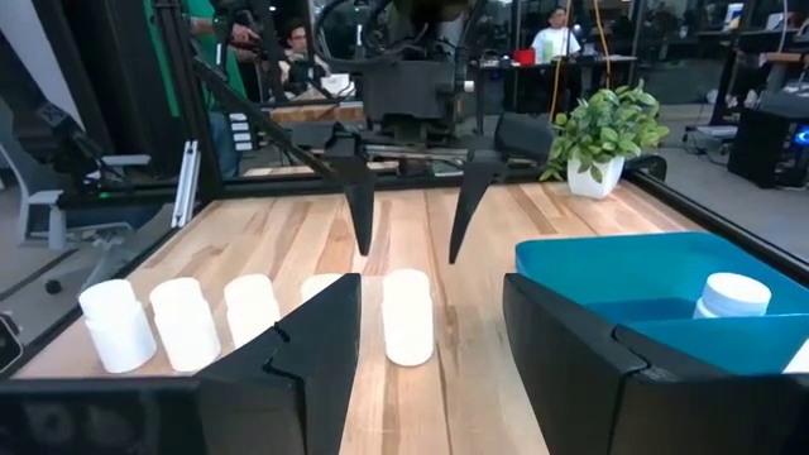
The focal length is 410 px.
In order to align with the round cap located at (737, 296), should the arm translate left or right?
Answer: right
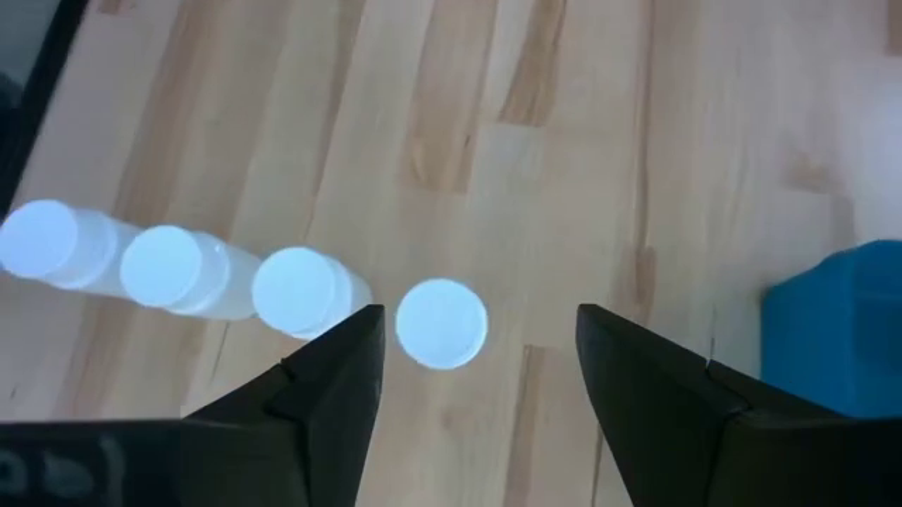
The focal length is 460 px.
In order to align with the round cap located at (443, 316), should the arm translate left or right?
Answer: left
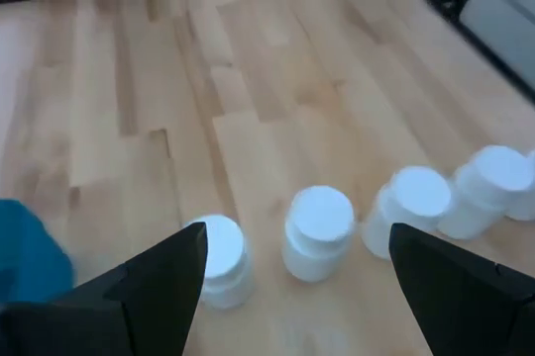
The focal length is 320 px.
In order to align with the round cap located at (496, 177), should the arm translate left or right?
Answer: right
